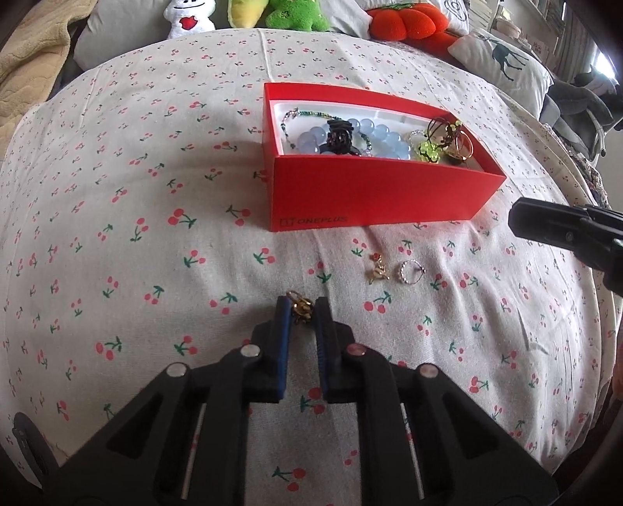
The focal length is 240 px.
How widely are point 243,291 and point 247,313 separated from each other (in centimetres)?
1.2

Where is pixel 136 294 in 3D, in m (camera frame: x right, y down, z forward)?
(-0.090, 0.027, 0.107)

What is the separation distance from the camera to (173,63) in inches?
9.34

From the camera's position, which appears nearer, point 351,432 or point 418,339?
point 351,432

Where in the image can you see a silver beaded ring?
[411,271]

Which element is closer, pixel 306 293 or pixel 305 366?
pixel 305 366

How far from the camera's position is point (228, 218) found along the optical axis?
0.138 m

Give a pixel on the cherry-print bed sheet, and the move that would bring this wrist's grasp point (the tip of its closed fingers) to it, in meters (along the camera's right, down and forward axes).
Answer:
(136, 194), offset (-0.116, -0.071, 0.007)

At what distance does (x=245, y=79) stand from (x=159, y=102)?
111mm

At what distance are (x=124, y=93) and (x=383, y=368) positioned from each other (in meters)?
0.404

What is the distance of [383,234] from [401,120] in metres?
0.104

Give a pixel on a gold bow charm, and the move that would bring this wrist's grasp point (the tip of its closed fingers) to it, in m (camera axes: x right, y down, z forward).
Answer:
(376, 270), offset (0.046, -0.020, 0.008)

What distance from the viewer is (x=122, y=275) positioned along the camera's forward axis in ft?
0.359

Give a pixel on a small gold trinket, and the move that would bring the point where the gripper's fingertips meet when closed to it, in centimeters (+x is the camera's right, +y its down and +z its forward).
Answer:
[300, 307], offset (0.0, -0.3, -1.3)

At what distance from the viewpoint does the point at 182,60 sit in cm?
24.1

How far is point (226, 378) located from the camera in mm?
63

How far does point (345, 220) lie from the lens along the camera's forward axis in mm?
146

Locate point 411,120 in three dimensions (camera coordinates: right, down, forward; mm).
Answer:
(96, -108, 173)

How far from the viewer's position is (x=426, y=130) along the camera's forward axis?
0.568ft

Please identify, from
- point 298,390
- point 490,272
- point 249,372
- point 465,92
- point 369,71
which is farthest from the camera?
point 465,92

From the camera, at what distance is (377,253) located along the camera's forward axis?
0.145m
